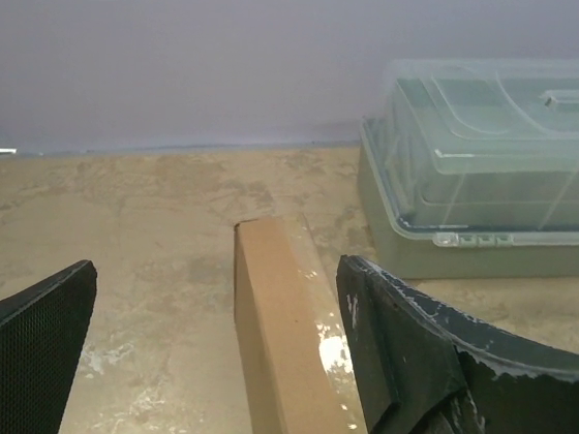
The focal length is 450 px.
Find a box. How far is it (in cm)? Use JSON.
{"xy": [518, 162], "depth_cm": 42.3}
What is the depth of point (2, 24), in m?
0.60
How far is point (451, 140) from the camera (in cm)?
43.0
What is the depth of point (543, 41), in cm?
67.8
